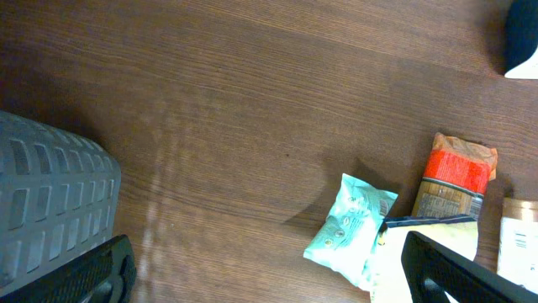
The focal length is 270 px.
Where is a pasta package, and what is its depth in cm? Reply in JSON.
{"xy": [462, 161], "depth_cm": 35.5}
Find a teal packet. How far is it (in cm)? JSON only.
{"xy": [340, 248], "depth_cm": 33.6}
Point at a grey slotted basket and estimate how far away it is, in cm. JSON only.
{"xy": [60, 173], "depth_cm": 22.6}
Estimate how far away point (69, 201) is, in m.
0.242
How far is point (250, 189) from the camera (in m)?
0.374
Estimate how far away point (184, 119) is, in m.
0.375
